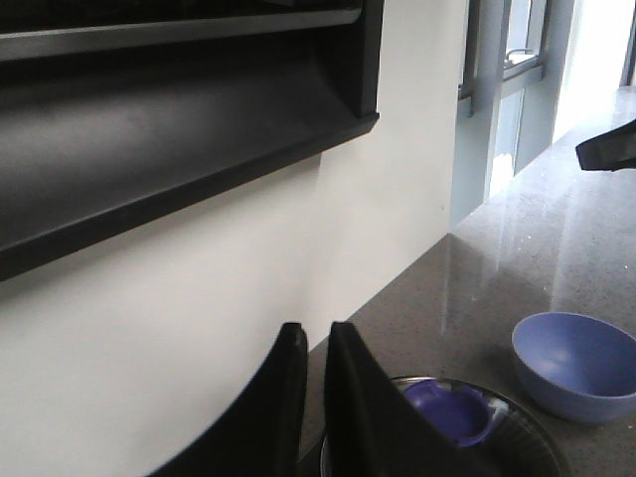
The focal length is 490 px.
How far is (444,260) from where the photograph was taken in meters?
0.880

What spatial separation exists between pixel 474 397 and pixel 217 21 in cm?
31.5

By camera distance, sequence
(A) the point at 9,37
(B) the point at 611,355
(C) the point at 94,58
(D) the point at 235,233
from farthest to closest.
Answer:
1. (B) the point at 611,355
2. (D) the point at 235,233
3. (C) the point at 94,58
4. (A) the point at 9,37

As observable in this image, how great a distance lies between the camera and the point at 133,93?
0.346m

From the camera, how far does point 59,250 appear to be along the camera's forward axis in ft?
0.991

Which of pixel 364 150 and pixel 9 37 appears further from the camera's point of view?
pixel 364 150

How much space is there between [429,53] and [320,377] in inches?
19.56

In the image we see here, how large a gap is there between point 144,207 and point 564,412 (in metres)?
0.491

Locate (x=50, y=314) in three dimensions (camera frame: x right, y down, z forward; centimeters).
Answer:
(-20.0, 7.1, 36.9)

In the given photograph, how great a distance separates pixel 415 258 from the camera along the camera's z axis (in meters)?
0.888

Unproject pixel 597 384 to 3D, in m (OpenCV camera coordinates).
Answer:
(0.334, 0.198, 0.592)

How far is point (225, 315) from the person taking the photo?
1.714 feet

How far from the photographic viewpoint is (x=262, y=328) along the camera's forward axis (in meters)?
0.581

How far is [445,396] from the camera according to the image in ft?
1.135

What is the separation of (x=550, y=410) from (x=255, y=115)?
18.07 inches

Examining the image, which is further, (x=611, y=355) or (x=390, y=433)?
(x=611, y=355)

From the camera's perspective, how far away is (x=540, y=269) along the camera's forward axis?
84.1cm

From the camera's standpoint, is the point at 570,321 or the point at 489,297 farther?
the point at 489,297

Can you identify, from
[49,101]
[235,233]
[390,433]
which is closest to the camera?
[390,433]

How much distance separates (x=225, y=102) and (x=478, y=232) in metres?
0.706

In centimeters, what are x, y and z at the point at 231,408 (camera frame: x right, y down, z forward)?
(-1.3, 2.8, 7.3)

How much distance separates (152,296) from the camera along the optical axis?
0.441m

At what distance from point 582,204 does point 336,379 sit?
1.134 m
